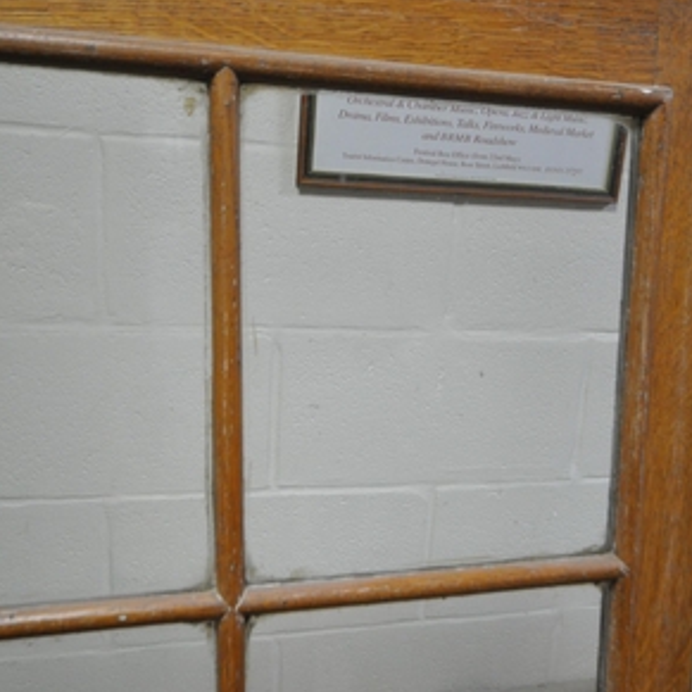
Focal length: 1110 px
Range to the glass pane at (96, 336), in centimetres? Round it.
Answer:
96 cm
